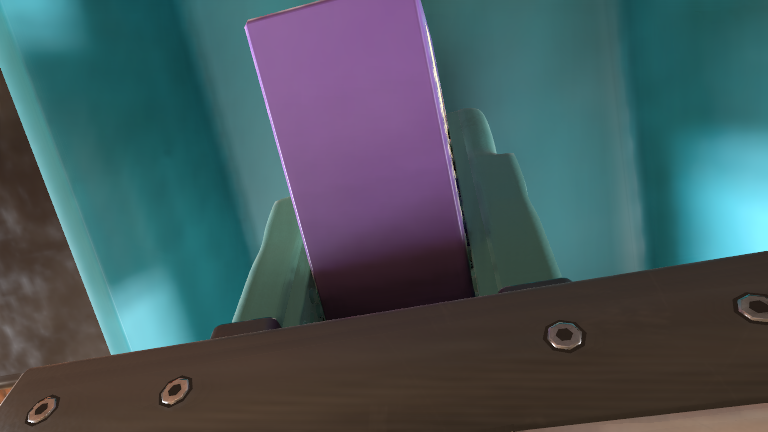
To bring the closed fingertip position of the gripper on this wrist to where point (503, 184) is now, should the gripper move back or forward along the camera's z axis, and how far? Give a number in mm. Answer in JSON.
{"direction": "back", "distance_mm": 45}

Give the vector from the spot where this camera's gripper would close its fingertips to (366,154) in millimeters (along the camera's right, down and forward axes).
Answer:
(-8, 8, -60)

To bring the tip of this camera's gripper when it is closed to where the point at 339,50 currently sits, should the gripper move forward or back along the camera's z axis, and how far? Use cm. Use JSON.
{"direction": "back", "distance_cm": 6.4}

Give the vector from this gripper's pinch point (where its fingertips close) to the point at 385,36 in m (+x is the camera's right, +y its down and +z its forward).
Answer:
(-0.004, -0.012, -0.066)

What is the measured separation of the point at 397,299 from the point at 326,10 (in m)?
0.055

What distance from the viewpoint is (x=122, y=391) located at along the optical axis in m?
0.069

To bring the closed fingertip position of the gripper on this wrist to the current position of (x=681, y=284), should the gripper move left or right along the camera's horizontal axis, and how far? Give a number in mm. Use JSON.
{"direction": "right", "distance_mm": 31}

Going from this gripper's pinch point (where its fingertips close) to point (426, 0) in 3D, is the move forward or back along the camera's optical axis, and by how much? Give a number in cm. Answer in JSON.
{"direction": "forward", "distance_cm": 7.4}

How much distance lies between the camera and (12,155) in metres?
0.271

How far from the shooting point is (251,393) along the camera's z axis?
0.206ft

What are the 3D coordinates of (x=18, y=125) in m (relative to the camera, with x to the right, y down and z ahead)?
(-0.196, -0.049, 0.266)

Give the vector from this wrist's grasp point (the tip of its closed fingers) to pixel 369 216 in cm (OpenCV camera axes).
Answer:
(-0.7, 1.9, -5.7)

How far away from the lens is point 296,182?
0.094m

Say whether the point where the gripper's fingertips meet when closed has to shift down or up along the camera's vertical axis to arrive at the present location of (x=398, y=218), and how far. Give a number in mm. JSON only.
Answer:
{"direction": "down", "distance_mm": 20}

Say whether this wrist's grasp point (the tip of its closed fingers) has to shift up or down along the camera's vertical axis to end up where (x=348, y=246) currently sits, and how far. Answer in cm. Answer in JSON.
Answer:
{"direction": "down", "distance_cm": 2.5}

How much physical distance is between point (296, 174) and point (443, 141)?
0.093ft

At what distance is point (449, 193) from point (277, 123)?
3.4cm

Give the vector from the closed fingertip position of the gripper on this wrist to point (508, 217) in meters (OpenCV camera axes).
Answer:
(0.020, 0.019, -0.054)

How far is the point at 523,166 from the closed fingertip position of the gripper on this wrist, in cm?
10.8

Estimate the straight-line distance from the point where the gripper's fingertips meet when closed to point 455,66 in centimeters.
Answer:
9.8
